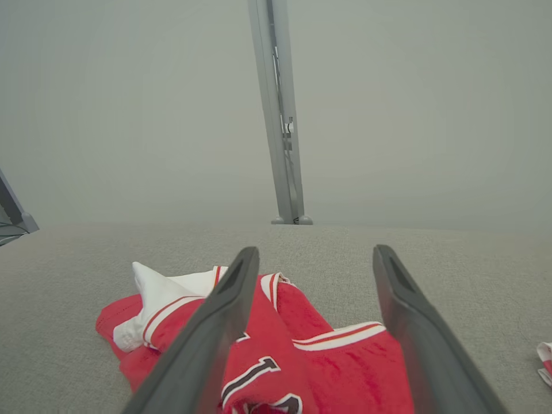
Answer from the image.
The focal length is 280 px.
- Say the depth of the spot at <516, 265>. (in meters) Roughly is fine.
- ~0.32 m
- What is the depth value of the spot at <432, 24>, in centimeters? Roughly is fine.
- ~51 cm
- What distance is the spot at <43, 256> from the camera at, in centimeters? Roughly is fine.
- ~50 cm
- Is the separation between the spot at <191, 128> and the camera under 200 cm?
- yes
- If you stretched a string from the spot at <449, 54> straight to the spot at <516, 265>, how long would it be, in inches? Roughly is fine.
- ~17 in
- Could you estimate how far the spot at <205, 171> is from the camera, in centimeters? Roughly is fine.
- ~82 cm
